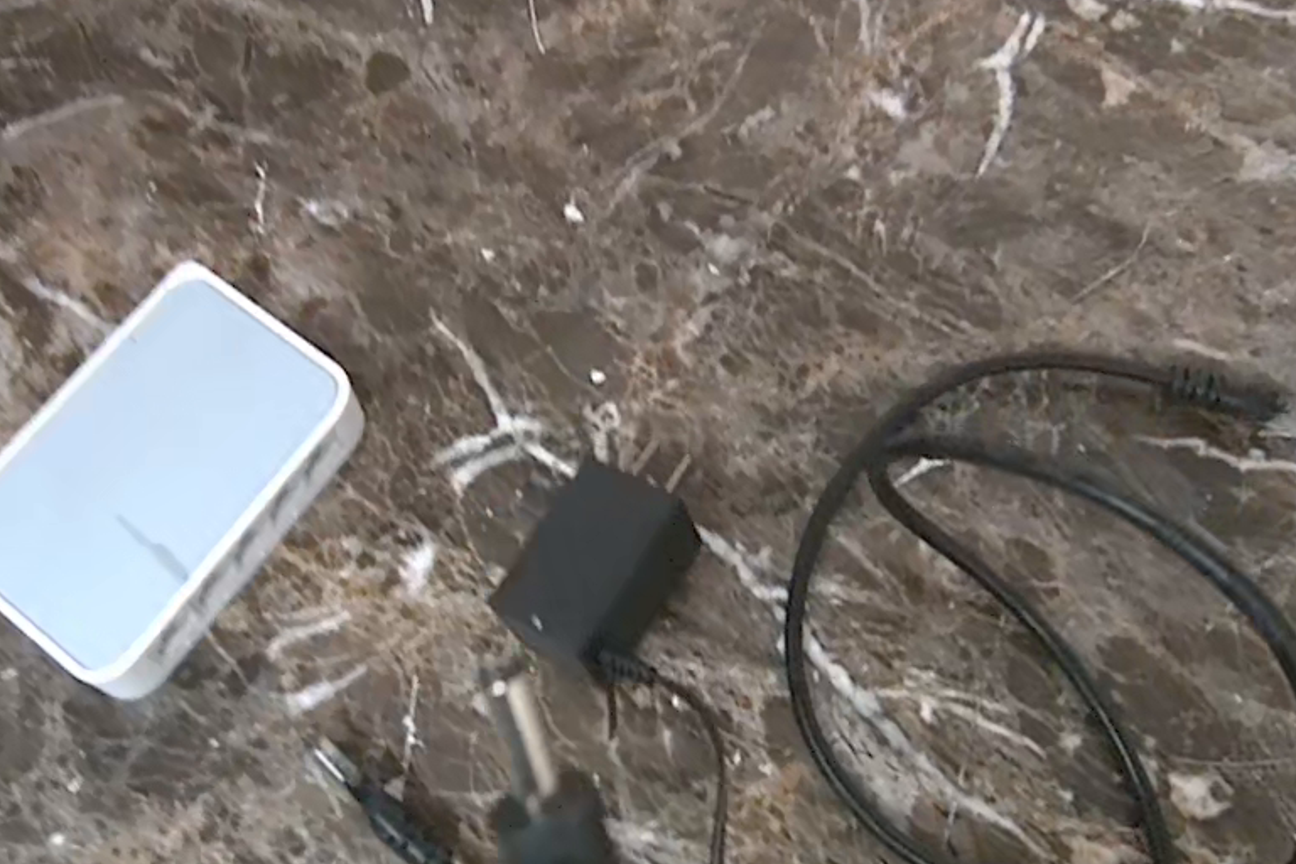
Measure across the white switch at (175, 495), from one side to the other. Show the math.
Real size ≈ 7.7 cm
Edges: (55, 391), (259, 568)
Size in the image = sqrt((259 - 55)^2 + (568 - 391)^2) = 270 px
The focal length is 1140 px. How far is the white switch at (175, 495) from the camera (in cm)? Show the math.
Distance from the camera = focal length * real size / size in the image = 1140 * 7.7 / 270 = 32.5 cm
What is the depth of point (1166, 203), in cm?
37.9
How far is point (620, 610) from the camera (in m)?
0.30
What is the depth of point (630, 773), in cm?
30.8
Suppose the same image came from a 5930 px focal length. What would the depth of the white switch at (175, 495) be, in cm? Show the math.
Distance from the camera = focal length * real size / size in the image = 5930 * 7.7 / 270 = 169.1 cm
